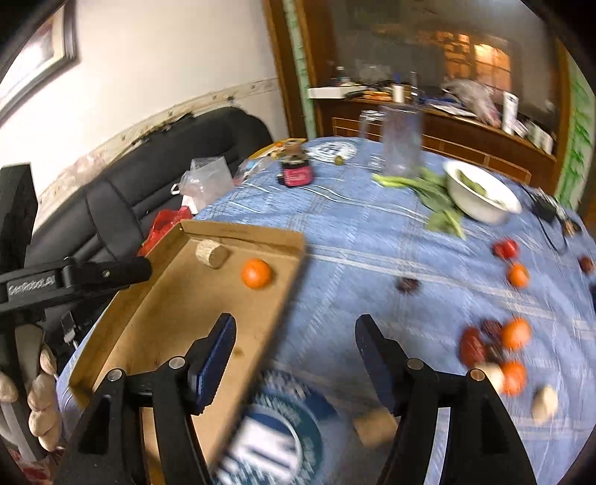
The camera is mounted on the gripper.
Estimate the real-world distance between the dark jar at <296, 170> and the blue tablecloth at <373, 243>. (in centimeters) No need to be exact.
20 centimeters.
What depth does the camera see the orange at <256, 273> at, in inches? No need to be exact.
10 inches.
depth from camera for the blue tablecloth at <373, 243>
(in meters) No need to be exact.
0.28 meters.
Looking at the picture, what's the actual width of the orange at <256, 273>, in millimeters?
35 millimeters.
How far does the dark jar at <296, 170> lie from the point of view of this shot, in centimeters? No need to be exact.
39 centimeters.
